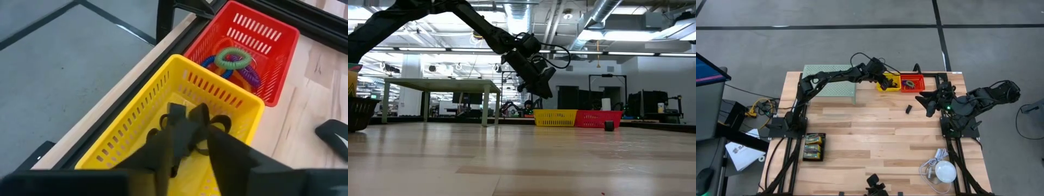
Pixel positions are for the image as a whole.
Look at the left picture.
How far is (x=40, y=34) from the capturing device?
1.247 meters

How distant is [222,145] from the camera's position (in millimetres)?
79

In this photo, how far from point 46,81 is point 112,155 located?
116.8 centimetres

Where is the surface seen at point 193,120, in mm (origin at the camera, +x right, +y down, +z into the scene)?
(20, 23, 191)

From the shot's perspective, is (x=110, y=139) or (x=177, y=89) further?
(x=177, y=89)

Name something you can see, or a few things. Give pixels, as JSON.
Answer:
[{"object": "black clips", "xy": [218, 125]}]

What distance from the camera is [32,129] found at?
3.036 ft

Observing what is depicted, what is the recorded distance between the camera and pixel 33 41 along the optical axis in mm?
1206

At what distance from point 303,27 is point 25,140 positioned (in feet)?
3.996

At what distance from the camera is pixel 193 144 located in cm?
18.4

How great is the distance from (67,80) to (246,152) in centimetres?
123.6

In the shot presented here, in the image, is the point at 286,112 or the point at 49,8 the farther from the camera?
the point at 49,8

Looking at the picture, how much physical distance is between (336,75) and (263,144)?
206mm

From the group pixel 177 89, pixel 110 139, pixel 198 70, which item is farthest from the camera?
pixel 177 89

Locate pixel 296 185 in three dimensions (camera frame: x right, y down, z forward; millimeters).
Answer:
(27, 19, 39)

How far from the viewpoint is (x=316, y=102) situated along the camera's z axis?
266mm

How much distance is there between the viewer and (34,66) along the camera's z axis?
1112 millimetres

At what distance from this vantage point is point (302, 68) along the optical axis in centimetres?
30.0
